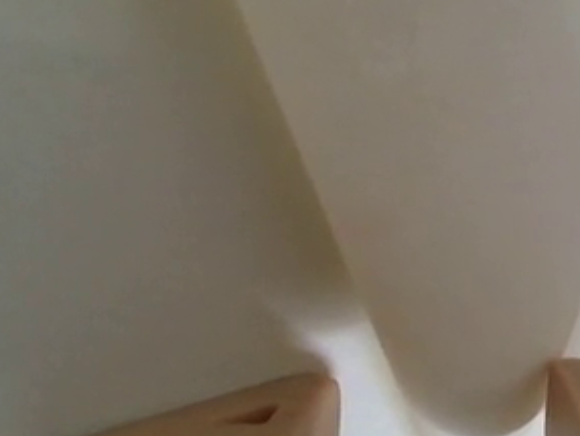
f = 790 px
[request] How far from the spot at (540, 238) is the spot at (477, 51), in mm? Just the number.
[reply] 30
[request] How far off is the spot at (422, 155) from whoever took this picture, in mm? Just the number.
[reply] 82
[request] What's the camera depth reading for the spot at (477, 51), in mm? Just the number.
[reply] 78
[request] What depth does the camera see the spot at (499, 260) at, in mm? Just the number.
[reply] 96
